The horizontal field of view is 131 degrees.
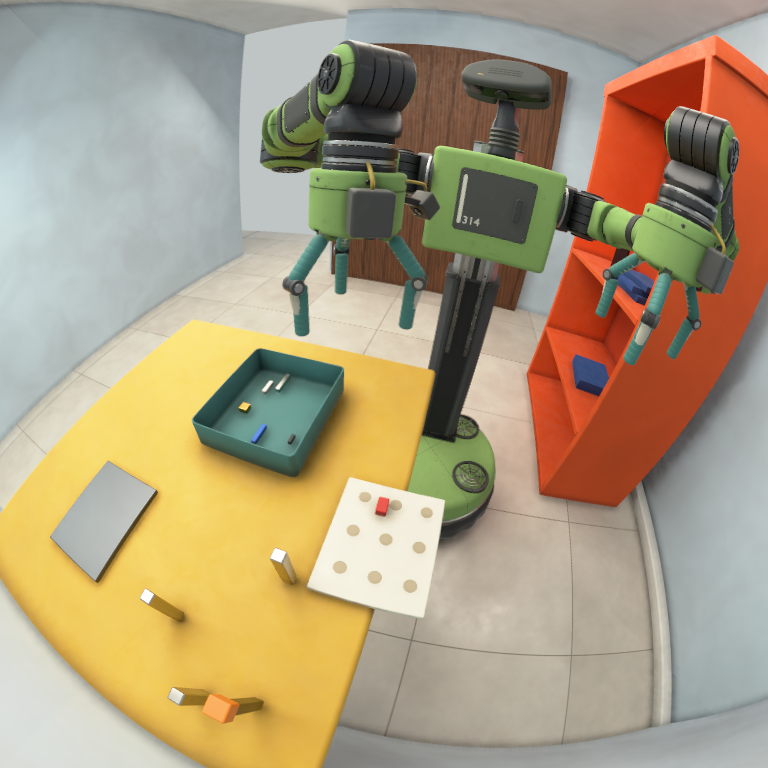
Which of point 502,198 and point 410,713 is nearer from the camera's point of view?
point 502,198

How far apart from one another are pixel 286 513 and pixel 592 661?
4.163 ft

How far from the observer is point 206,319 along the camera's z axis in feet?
7.465

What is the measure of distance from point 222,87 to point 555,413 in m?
3.888

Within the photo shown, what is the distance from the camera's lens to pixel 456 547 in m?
1.155

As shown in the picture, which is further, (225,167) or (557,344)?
(225,167)

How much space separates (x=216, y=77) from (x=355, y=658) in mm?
3808

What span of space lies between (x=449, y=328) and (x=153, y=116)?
9.110ft

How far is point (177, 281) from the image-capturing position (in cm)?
257.4

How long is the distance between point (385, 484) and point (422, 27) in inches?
124.47

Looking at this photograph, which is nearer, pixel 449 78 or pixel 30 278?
pixel 30 278

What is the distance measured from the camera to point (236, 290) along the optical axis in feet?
8.825

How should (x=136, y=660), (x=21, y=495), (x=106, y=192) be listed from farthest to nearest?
(x=106, y=192)
(x=21, y=495)
(x=136, y=660)

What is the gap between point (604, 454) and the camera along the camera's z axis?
3.697ft

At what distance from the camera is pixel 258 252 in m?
3.533

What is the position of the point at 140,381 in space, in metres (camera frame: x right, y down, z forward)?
(-0.477, -0.005, 0.541)

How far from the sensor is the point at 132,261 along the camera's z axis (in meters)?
1.991

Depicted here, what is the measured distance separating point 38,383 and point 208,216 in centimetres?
215.9

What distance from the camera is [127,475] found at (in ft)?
1.233

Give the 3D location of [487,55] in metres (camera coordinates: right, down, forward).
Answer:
(0.772, -2.451, 1.571)

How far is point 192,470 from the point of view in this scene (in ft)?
1.360

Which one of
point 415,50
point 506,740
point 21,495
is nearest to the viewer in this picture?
point 21,495

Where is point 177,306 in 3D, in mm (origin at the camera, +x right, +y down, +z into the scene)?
(-1739, -653, 2420)
